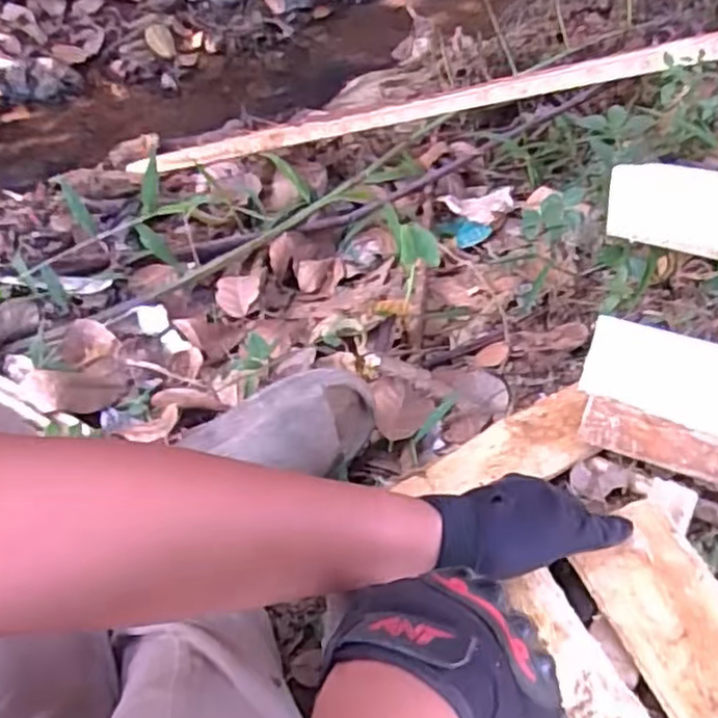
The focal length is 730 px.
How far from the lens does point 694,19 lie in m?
1.370

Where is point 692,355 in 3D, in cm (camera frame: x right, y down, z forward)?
(30.1, -0.2, 63.4)

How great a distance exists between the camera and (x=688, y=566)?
497 millimetres

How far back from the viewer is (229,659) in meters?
0.449

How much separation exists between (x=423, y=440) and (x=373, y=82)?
1239 mm

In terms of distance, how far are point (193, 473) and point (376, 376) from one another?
1.545ft

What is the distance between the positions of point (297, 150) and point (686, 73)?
60.4cm

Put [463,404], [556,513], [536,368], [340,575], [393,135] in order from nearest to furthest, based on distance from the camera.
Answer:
[340,575] → [556,513] → [463,404] → [536,368] → [393,135]

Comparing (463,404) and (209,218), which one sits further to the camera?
(209,218)

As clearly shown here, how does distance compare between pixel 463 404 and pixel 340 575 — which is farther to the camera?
pixel 463 404

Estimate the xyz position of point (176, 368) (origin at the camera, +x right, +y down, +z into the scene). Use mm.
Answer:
(-228, 15, 965)

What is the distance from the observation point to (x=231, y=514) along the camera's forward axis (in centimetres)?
38.1

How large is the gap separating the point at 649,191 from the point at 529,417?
12.04 inches

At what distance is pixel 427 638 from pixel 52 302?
0.859 meters

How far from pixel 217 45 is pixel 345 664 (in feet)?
5.988

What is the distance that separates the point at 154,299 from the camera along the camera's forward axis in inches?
40.52

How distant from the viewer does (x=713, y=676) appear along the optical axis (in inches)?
17.92

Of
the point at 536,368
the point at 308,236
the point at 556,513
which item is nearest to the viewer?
the point at 556,513

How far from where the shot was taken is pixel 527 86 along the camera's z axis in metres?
1.098

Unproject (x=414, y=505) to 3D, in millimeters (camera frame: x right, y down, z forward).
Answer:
(35, 90, 442)

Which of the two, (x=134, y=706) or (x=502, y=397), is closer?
(x=134, y=706)

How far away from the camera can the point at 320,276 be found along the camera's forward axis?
1.151 meters

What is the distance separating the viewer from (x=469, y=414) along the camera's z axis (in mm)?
737
